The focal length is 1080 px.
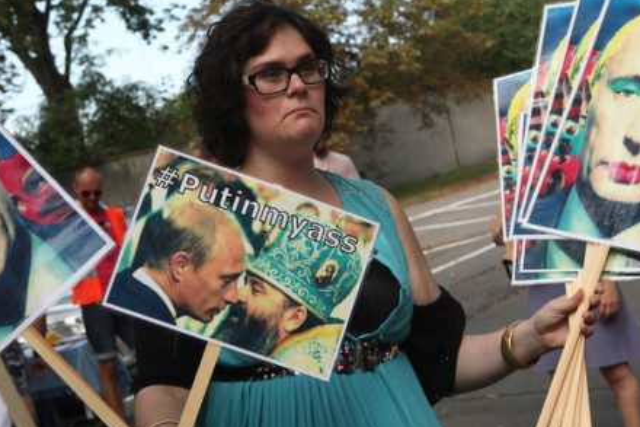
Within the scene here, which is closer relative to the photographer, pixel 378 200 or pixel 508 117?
pixel 378 200

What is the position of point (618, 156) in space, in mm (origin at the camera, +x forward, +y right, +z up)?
(2741, 754, 143)

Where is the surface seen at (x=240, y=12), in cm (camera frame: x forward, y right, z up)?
(250, -18, 46)

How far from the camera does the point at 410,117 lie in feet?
99.9

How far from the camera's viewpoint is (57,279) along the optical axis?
2233 millimetres

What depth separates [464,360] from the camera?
2.60 meters

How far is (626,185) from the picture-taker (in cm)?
272

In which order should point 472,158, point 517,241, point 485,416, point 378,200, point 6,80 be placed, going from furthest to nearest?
point 472,158
point 6,80
point 485,416
point 517,241
point 378,200

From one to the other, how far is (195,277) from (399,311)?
466 millimetres

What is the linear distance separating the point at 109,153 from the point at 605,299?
896 inches

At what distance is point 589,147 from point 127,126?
81.4ft

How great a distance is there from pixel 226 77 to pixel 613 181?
1.01 meters

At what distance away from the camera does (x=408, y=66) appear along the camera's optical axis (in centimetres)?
2594

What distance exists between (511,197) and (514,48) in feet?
97.7

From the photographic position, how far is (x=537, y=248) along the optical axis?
3355mm

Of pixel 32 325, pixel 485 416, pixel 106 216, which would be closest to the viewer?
pixel 32 325

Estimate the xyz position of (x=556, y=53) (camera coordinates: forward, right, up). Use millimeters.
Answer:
(3033, 659, 446)

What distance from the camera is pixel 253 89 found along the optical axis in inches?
96.1

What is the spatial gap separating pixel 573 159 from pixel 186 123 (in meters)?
23.8

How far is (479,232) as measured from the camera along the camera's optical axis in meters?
15.6

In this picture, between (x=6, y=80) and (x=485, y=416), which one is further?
(x=6, y=80)

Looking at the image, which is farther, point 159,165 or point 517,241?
point 517,241

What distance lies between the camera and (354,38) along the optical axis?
83.4 feet
